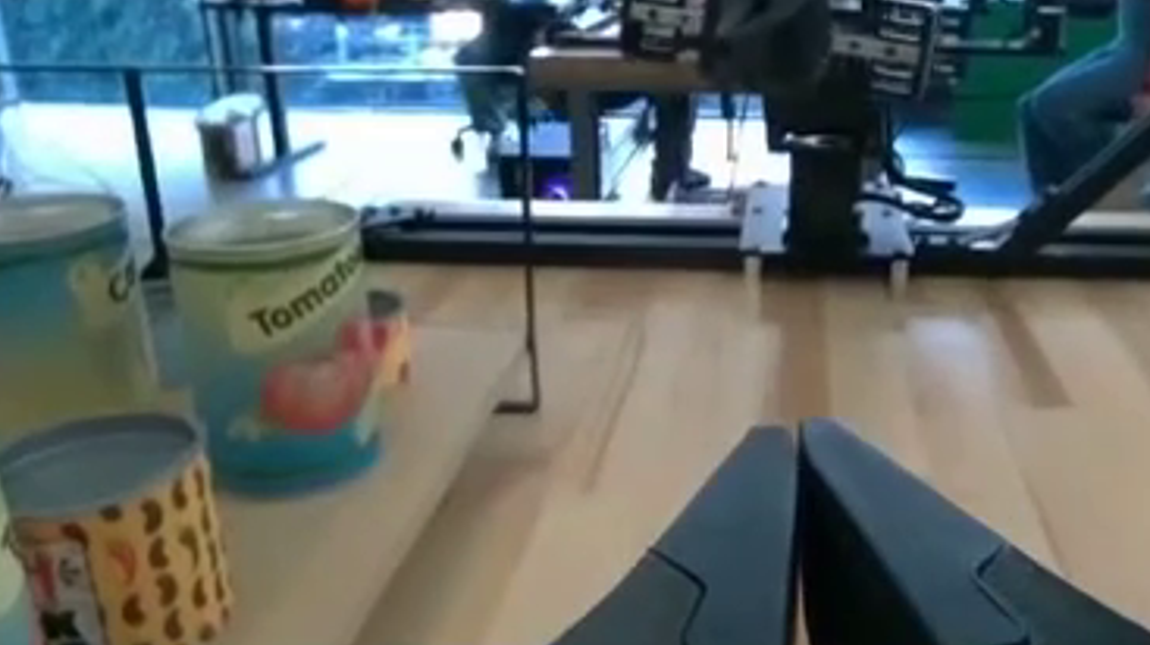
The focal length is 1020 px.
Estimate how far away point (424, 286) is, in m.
0.724
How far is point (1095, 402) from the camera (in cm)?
55.0
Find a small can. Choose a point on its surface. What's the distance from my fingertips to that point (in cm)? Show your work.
Where the fingertips would meet: pixel (790, 466), depth: about 11.0 cm
Small can: pixel (264, 258), depth: about 35.3 cm
Ahead = object depth - fingertip depth = 35.3 - 11.0 = 24.3 cm
Right of the fingertips: about -16.1 cm
Down from the fingertips: about -3.0 cm
Total distance = sqrt(ahead^2 + right^2 + down^2) = sqrt(24.3^2 + (-16.1)^2 + (-3.0)^2) = 29.3 cm
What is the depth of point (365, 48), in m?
4.117
